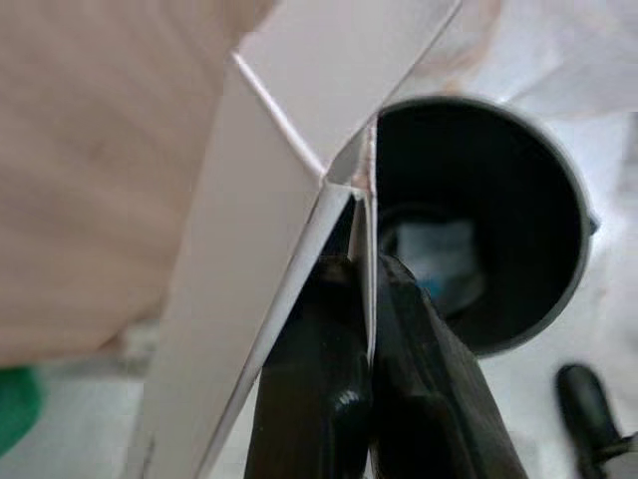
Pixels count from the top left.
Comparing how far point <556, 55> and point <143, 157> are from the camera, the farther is point <556, 55>.
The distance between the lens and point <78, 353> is 0.797 metres.
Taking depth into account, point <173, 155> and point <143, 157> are 0.033 metres apart.
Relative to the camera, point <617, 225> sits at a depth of 0.662 metres.
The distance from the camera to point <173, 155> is 0.415 metres.
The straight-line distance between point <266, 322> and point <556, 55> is 0.892 metres.
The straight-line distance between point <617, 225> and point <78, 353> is 1.019 metres.
